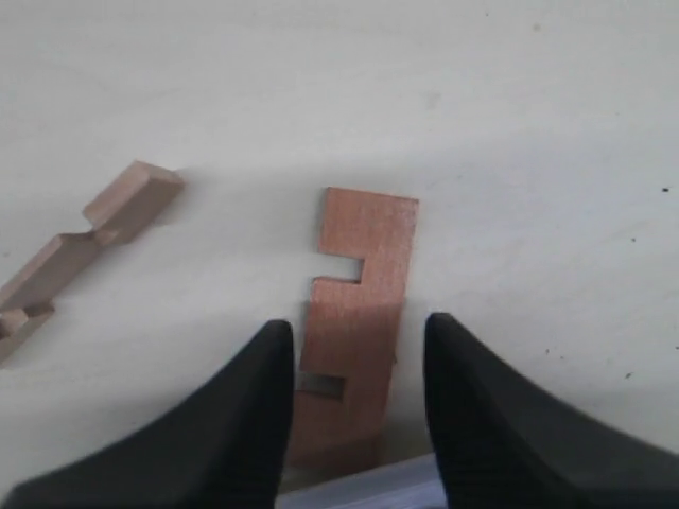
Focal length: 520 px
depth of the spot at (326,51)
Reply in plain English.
The spot at (326,51) has a depth from the camera of 5.9 in.
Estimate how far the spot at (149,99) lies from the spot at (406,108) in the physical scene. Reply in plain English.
Taking depth into account, the spot at (406,108) and the spot at (149,99) are 2.9 in apart.
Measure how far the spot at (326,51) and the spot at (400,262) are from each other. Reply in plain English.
The estimated distance from the spot at (400,262) to the spot at (326,51) is 2.5 in.
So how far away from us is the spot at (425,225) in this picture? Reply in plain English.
Seen from the camera, the spot at (425,225) lies at a depth of 5.8 in.
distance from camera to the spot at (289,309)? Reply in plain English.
From the viewpoint of this photo, the spot at (289,309) is 5.8 in away.
